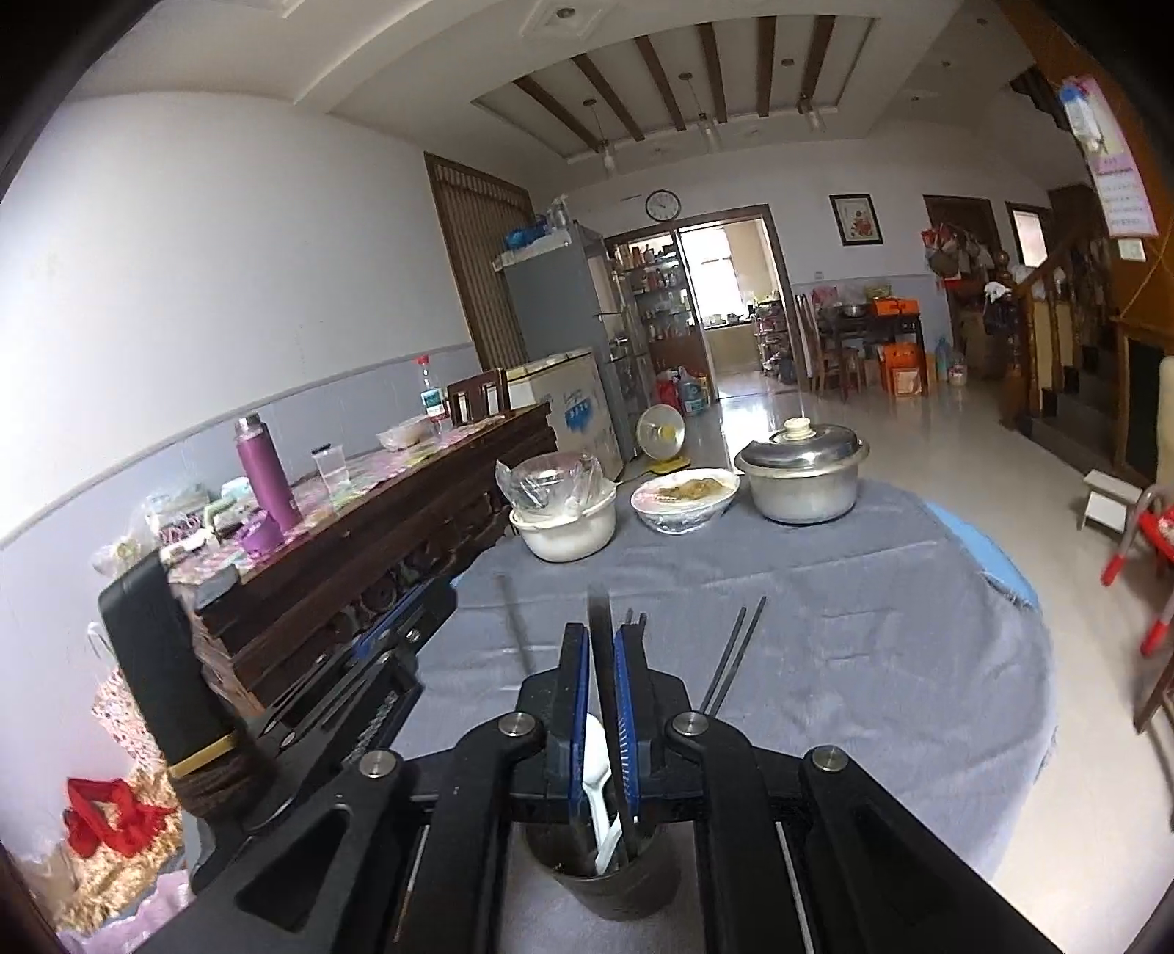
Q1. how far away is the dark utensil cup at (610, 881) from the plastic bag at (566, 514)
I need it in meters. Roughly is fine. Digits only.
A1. 0.55

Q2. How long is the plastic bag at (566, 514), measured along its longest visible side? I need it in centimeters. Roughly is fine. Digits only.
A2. 16

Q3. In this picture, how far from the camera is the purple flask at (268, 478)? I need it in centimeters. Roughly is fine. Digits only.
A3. 57

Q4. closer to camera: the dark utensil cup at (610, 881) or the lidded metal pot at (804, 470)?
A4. dark utensil cup

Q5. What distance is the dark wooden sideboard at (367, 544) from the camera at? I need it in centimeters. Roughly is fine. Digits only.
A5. 63

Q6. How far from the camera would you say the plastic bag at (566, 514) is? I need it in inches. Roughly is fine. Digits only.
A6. 27

